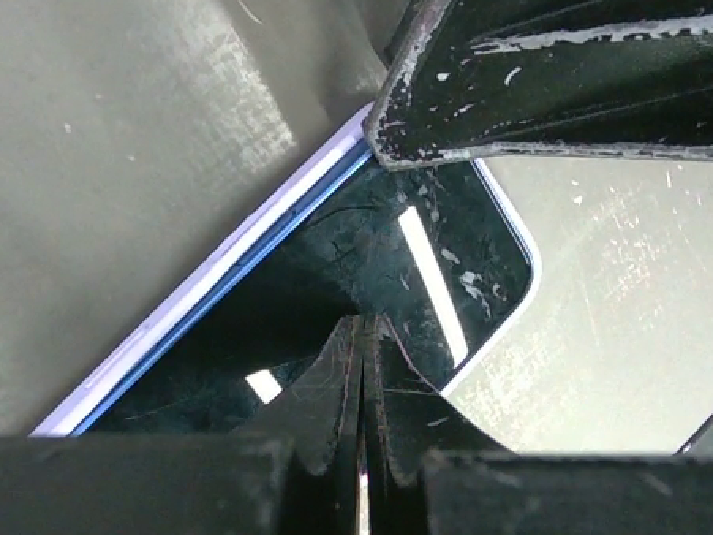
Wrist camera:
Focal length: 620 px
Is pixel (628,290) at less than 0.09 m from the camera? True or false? False.
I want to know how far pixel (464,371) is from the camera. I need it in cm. Roughly 18.3 cm.
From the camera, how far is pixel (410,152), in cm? Roughly 13.1 cm.
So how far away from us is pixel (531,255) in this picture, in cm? Roughly 18.1 cm.
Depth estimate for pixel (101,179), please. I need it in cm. Roughly 13.1 cm.
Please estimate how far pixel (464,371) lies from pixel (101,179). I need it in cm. Roughly 11.2 cm.
